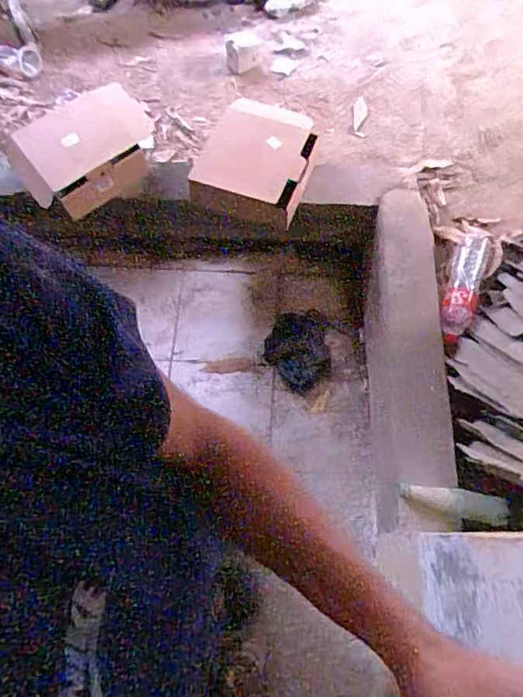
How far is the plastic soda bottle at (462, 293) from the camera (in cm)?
134.5
